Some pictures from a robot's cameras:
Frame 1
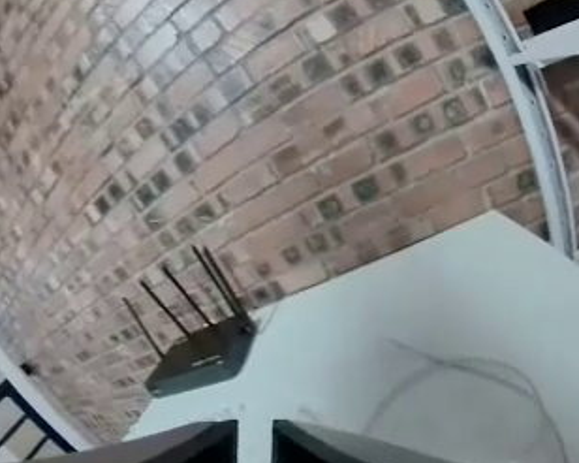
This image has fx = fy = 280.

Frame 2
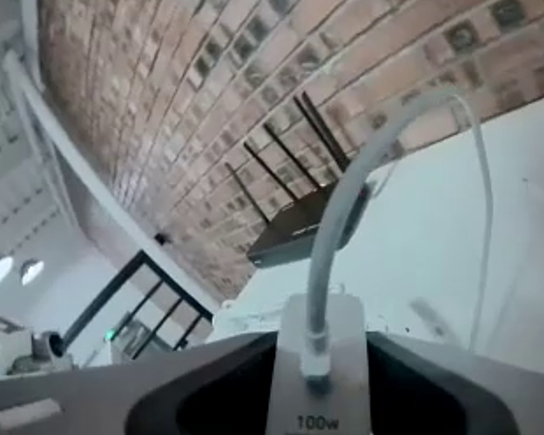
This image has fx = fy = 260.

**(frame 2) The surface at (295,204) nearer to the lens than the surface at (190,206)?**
Yes.

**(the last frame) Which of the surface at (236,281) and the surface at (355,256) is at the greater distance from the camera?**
It's the surface at (236,281).

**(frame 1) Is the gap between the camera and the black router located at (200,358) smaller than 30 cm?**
No.

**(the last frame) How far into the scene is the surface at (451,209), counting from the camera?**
The depth is 26.5 cm.

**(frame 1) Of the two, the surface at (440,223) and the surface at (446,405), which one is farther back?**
I think the surface at (440,223).

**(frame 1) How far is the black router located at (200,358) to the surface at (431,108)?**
I get 64.6 cm.

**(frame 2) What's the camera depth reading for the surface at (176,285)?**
Roughly 176.7 cm from the viewpoint.

